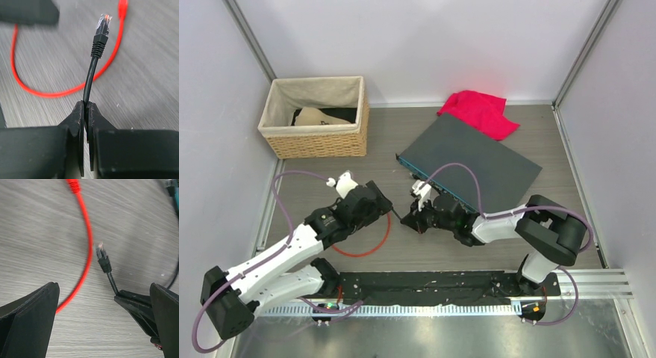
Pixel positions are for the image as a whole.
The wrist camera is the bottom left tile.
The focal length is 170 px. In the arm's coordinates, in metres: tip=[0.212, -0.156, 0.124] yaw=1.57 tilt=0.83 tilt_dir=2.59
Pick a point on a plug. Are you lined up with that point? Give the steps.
Plug: pixel (104, 258)
Going straight down, the gripper lands at: (66, 267)
Error right in the picture ≈ 0.030 m
Error up in the picture ≈ 0.017 m
Picture right, in the arm's axes = (cos(yaw), sin(yaw)) = (cos(1.57), sin(1.57)) = (0.001, 1.000)
Picture up, in the arm's axes = (-sin(yaw), cos(yaw)) = (-1.000, 0.001)
Move = error right × picture right + error up × picture up = 0.030 × (0.001, 1.000) + 0.017 × (-1.000, 0.001) = (-0.017, 0.030) m
Target = tip + move = (0.212, -0.156) + (-0.017, 0.030) = (0.195, -0.126) m
Distance to move = √((-0.017)² + 0.030²) = 0.034 m
Lined up (within 0.02 m)? 0.034 ≥ 0.02, so no
